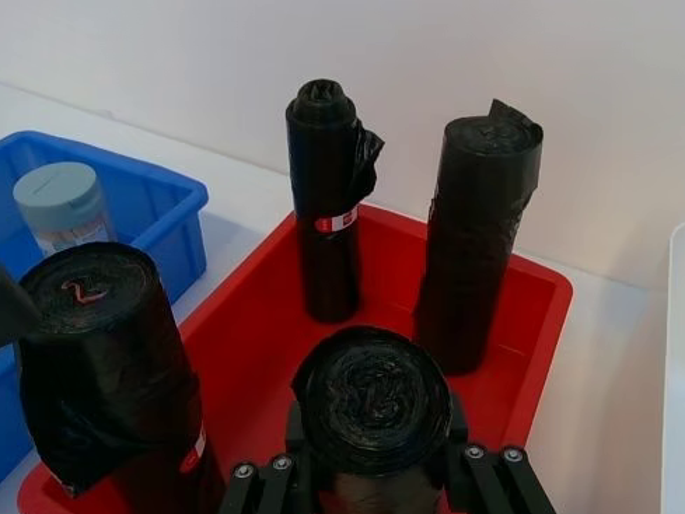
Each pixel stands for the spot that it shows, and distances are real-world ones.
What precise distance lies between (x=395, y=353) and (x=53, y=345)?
4.07 inches

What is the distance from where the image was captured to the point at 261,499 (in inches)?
5.34

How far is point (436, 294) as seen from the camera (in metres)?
0.311

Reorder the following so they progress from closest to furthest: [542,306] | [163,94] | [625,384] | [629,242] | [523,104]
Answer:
[625,384] → [542,306] → [523,104] → [629,242] → [163,94]

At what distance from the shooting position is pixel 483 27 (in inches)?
13.72

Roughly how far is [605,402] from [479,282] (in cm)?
12.6

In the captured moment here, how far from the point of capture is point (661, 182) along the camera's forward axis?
0.356 metres

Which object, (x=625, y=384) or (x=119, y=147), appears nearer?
(x=625, y=384)

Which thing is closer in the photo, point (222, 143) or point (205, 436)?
point (205, 436)

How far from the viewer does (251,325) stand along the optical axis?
0.337 meters

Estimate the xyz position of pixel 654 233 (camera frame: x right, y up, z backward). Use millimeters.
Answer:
(221, 17, -381)

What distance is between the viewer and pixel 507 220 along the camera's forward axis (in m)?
0.267

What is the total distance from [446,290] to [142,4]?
1.202ft

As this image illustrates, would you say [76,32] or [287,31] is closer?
[287,31]

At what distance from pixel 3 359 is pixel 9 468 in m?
0.072

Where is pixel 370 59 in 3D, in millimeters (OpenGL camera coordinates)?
(21, 145, -401)

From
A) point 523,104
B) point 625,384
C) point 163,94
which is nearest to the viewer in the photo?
point 625,384

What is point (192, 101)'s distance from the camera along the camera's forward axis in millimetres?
512

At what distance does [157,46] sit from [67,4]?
0.103 m

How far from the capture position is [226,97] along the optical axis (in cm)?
49.1

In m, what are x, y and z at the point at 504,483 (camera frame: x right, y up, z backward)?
(0.041, -0.058, -0.139)

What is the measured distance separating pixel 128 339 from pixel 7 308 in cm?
7.0

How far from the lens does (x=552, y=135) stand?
37.1cm
